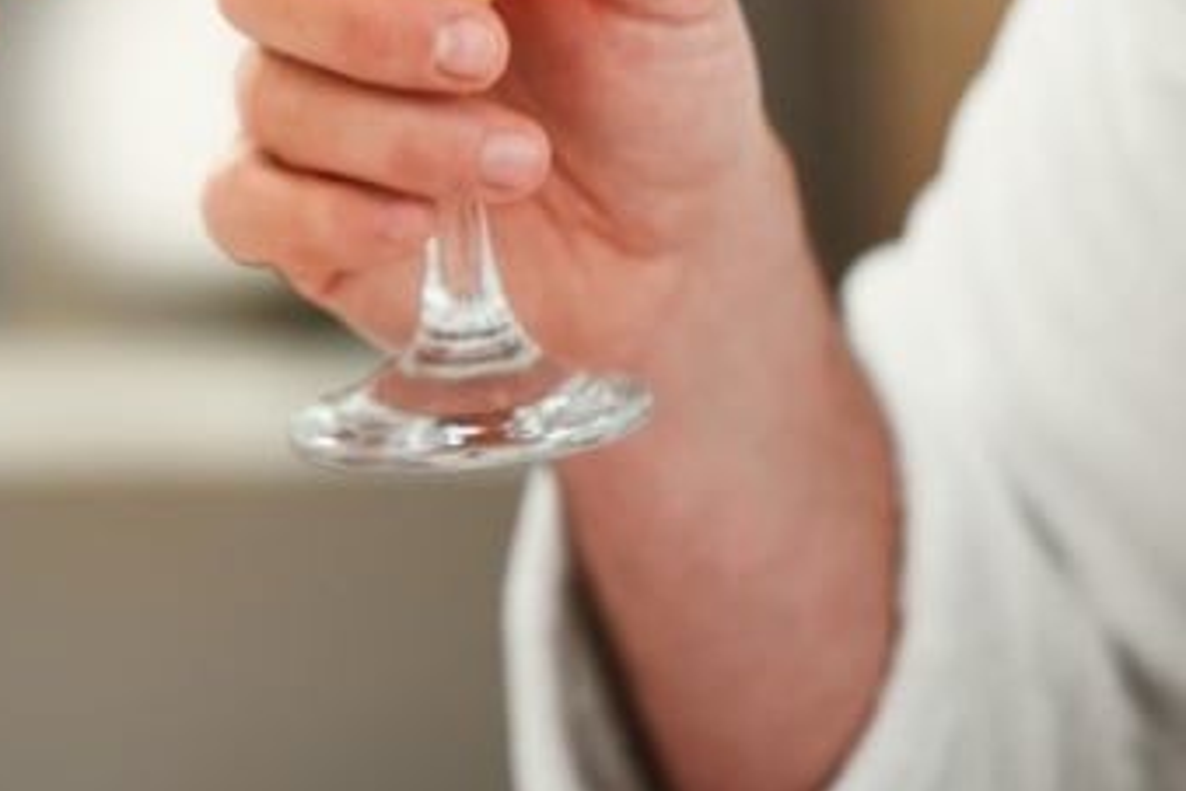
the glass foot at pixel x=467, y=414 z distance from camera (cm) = 77
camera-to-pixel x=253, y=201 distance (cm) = 84
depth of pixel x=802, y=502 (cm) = 86
